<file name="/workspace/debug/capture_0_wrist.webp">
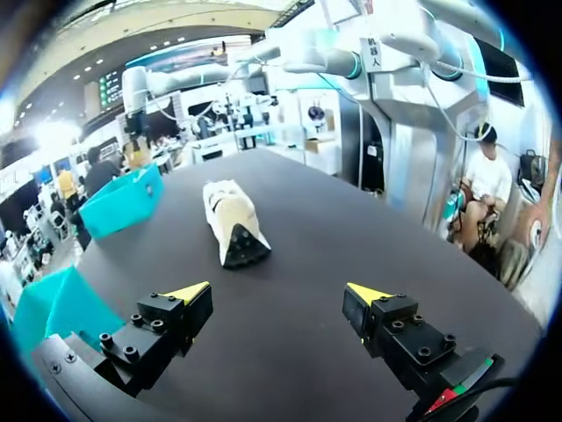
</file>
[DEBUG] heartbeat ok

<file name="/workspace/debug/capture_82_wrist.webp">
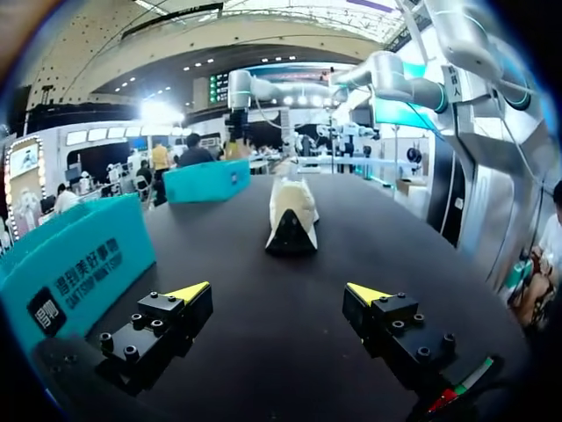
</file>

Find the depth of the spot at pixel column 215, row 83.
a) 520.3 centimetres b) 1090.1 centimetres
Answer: a) 520.3 centimetres
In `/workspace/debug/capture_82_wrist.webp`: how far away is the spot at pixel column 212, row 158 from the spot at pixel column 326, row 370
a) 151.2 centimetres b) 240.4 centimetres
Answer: b) 240.4 centimetres
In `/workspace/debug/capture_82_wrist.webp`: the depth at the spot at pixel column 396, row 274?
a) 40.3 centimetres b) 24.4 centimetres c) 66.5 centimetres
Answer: b) 24.4 centimetres
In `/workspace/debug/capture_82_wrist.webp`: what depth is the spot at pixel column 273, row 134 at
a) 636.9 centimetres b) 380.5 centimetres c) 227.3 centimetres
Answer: a) 636.9 centimetres
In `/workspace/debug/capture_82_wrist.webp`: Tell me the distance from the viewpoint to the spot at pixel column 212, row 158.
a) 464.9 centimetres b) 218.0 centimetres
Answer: b) 218.0 centimetres
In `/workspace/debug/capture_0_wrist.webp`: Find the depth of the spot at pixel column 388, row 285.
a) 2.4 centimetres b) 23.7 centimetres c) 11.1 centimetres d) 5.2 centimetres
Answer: b) 23.7 centimetres
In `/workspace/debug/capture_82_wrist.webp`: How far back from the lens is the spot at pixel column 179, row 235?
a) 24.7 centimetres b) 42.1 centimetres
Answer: b) 42.1 centimetres
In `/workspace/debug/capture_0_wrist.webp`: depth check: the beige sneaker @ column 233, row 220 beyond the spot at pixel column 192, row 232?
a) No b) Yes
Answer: a) No
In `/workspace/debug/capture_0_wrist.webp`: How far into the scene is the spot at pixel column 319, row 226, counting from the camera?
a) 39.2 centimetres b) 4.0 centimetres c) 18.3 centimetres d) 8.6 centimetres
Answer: a) 39.2 centimetres
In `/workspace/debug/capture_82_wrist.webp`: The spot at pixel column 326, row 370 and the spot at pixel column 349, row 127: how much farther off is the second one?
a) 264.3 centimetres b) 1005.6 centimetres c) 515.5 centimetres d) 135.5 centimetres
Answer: a) 264.3 centimetres
